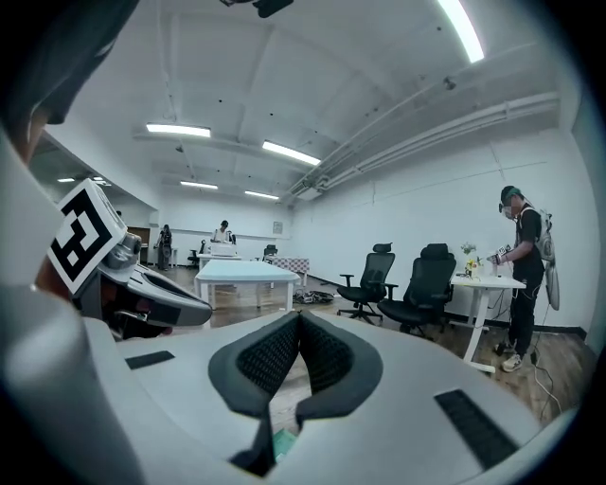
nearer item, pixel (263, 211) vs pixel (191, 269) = pixel (191, 269)
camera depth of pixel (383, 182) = 8.7ft
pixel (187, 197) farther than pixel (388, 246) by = 8.2ft
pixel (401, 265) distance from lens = 7.3ft
